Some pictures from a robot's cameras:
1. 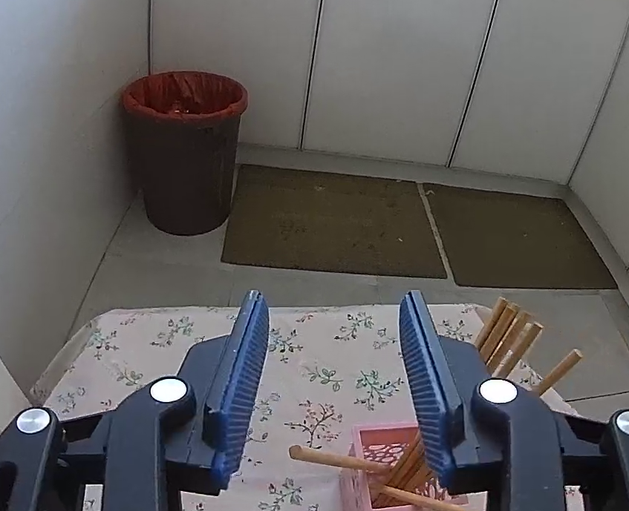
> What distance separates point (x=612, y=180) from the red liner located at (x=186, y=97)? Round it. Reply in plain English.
Approximately 110 cm.
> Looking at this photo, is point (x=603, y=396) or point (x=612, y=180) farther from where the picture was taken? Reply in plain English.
Point (x=612, y=180) sits farther back.
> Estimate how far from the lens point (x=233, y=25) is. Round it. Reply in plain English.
I'd say 94 cm.
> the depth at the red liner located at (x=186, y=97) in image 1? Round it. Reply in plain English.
98 cm from the camera.
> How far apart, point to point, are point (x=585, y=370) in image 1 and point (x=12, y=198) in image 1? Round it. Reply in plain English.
Roughly 108 cm.
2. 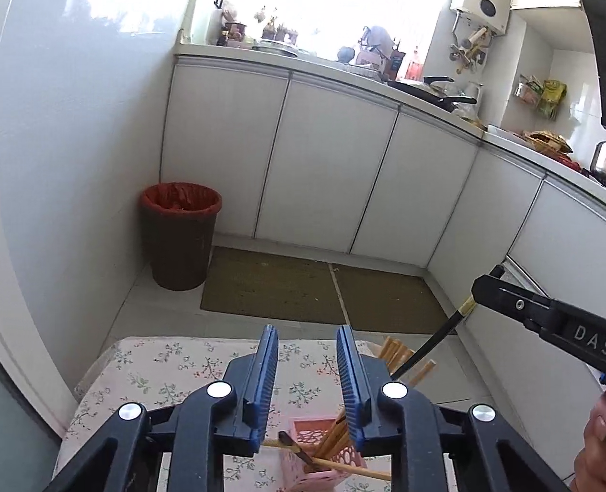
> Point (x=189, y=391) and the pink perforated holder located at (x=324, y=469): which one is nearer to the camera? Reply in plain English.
It looks like the pink perforated holder located at (x=324, y=469) is nearer.
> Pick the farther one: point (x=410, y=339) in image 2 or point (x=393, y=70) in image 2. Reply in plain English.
Point (x=393, y=70) in image 2 is the farther one.
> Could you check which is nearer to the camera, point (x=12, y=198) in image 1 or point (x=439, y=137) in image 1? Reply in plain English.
It's point (x=12, y=198) in image 1.
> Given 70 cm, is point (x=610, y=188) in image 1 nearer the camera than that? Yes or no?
No.
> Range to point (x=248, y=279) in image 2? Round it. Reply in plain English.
It's roughly 108 cm from the lens.
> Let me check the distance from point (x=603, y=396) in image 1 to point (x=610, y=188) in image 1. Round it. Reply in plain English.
About 57 cm.
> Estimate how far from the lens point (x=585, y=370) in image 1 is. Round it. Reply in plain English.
About 83 cm from the camera.
